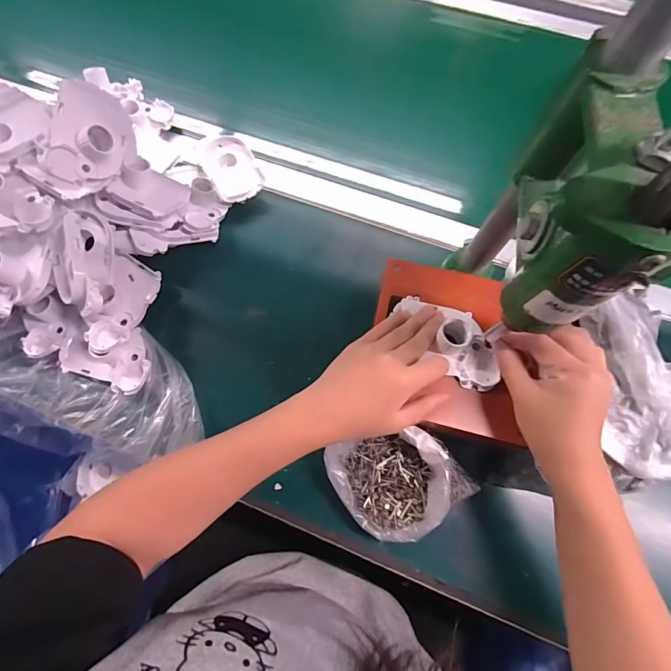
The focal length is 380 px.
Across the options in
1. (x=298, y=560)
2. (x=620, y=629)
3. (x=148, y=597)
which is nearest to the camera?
(x=620, y=629)

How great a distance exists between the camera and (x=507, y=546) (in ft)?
1.24

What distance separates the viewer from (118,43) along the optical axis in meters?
0.90

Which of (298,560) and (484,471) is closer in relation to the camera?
(484,471)

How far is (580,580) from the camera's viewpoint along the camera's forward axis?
29.6cm

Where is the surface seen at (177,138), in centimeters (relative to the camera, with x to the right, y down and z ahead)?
(-22.3, -27.6, 51.3)

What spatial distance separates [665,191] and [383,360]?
187mm

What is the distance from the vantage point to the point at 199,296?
42.8cm

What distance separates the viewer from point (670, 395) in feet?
1.25

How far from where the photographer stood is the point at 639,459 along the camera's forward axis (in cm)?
35.4

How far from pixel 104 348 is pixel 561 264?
1.284ft

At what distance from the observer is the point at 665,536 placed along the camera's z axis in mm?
382

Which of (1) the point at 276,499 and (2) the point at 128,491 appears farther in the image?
(1) the point at 276,499

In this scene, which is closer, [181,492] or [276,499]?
[181,492]

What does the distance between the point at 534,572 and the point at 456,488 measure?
105 mm

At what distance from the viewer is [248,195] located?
0.46 m

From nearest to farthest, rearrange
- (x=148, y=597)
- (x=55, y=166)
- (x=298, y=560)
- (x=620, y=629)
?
(x=620, y=629), (x=55, y=166), (x=148, y=597), (x=298, y=560)

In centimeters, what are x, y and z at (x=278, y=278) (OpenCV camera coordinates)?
(-7.0, -6.8, 44.4)

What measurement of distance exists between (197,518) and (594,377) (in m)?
0.31

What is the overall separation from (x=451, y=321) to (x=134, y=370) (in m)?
0.32

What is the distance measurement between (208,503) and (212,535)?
7.72 inches

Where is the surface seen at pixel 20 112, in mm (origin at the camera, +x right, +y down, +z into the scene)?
(-323, -228, 365)

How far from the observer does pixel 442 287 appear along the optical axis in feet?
1.24
